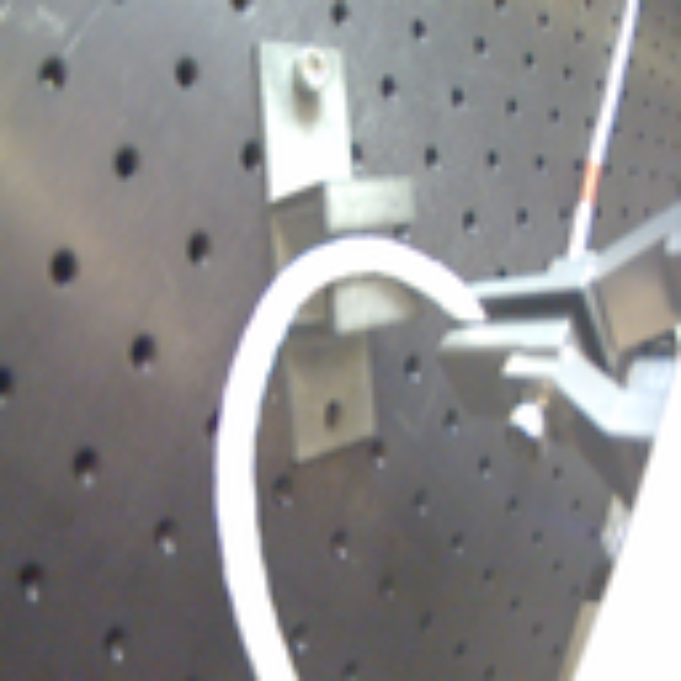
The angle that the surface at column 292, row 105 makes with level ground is 1 degree.
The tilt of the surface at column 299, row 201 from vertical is 4 degrees.
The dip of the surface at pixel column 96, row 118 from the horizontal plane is 0 degrees.
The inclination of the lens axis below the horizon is 53 degrees.
